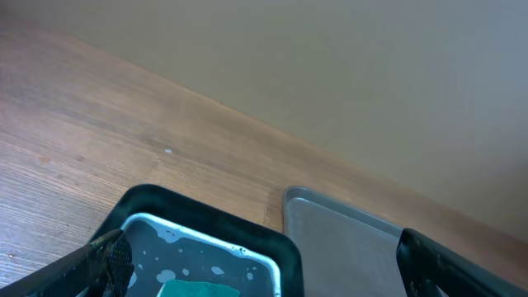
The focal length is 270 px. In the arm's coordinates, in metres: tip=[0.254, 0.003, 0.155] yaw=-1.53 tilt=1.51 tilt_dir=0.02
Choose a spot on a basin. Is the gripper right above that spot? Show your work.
Basin: at (199, 240)
Going straight down, the gripper lands: below the image
Gap right in the image ≈ 0.003 m
Gap up in the image ≈ 0.131 m
Image right, in the arm's axes = (cos(yaw), sin(yaw)) = (cos(-1.53), sin(-1.53)) = (0.041, -0.999)
Image up, in the arm's axes = (-sin(yaw), cos(yaw)) = (0.999, 0.041)
Move = gap right · image right + gap up · image up = 0.003 · (0.041, -0.999) + 0.131 · (0.999, 0.041) = (0.131, 0.002) m
Target = tip + move = (0.254, 0.003) + (0.131, 0.002) = (0.385, 0.005) m
Distance to move = √(0.131² + 0.002²) = 0.131 m
Lined up (within 0.02 m)? 0.131 ≥ 0.02, so no
